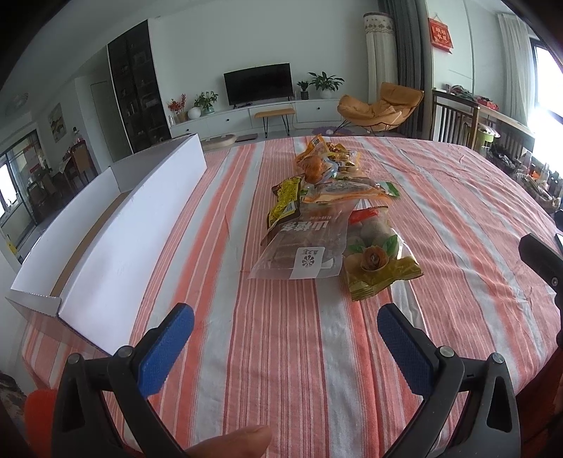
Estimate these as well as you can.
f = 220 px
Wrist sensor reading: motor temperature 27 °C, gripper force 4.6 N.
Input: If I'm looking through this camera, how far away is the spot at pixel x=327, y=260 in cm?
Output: 19.5 centimeters
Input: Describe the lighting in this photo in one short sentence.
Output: The room is lit by bright daylight coming in from the windows at the sides.
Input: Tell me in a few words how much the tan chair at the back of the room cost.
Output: Can't tell from a photo.
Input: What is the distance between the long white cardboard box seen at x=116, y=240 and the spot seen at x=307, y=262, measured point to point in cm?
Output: 22.0 centimeters
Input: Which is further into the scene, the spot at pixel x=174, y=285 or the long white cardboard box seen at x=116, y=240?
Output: The spot at pixel x=174, y=285
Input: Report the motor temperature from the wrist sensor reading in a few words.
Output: 27 °C
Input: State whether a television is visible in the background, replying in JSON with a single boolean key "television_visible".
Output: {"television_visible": true}
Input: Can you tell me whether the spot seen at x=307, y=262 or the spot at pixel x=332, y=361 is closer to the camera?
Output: The spot at pixel x=332, y=361
